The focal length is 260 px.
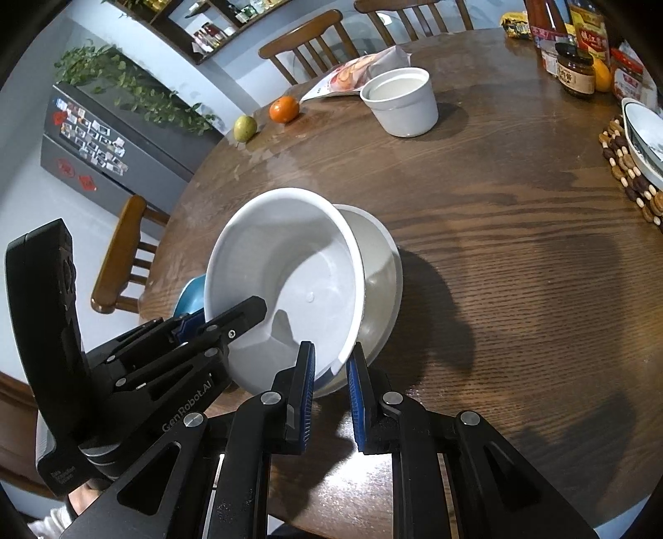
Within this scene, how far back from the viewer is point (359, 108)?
1.088 ft

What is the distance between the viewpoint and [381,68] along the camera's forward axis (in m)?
0.273

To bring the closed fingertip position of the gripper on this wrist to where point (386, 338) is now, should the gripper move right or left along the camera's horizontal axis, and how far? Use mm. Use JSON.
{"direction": "right", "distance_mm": 32}

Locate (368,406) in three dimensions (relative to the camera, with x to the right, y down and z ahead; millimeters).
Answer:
(12, 39, 74)

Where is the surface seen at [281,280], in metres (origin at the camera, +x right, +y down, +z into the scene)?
(-0.034, -0.002, 0.181)

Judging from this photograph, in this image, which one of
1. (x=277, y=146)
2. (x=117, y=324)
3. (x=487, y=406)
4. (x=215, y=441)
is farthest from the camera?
(x=117, y=324)

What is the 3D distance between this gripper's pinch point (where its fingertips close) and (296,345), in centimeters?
4.6

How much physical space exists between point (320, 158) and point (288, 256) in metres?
0.216

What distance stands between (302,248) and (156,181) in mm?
1464

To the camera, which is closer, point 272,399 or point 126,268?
point 272,399

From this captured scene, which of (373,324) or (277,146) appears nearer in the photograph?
(373,324)

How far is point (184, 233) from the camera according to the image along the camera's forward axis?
0.493 meters

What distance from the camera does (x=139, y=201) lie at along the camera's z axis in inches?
25.49

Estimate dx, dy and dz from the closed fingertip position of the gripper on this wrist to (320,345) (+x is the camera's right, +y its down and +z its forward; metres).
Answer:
(-0.007, 0.002, 0.027)

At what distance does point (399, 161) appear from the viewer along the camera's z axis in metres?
0.246

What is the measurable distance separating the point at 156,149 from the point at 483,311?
1487mm

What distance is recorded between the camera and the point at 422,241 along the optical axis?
0.660ft

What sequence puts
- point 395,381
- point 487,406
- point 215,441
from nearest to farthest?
point 215,441 < point 487,406 < point 395,381

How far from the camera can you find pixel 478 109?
21.6cm

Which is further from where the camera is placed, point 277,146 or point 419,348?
point 277,146

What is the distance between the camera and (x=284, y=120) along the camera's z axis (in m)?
0.420

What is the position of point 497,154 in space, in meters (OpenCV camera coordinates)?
(0.165, -0.127, 0.187)

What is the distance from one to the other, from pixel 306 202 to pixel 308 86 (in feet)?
1.879

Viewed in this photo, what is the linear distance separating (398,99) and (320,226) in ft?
0.566

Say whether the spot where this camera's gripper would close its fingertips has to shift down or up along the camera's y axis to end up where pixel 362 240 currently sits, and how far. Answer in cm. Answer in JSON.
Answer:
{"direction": "up", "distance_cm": 6.3}

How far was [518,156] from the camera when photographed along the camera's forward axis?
0.173 m

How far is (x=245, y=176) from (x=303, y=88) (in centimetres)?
31.3
